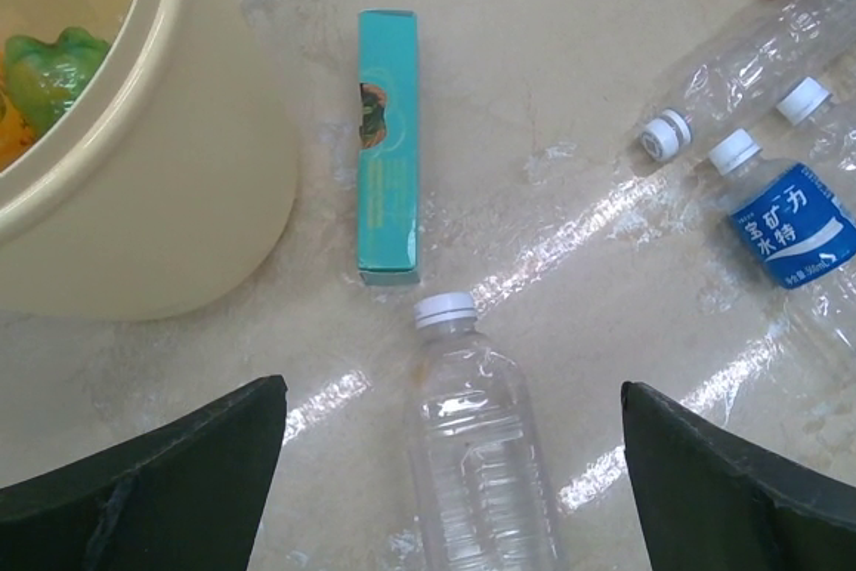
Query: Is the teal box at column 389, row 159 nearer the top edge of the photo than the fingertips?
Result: Yes.
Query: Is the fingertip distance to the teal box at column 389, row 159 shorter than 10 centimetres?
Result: No.
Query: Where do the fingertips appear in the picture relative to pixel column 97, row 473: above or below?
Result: Above.
